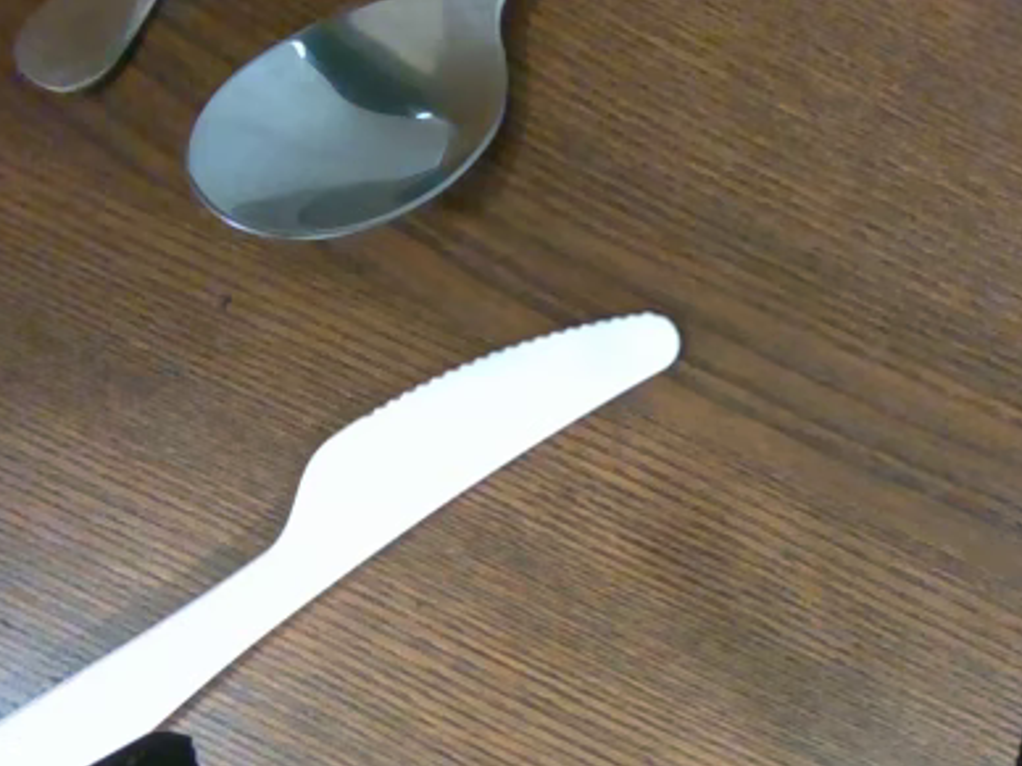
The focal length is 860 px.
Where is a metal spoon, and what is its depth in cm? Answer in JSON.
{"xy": [343, 127], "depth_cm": 16.1}
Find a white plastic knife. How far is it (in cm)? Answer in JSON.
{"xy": [438, 440], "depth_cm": 16.0}
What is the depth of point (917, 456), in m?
0.161
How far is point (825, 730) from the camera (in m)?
0.158
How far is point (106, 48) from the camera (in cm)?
16.6
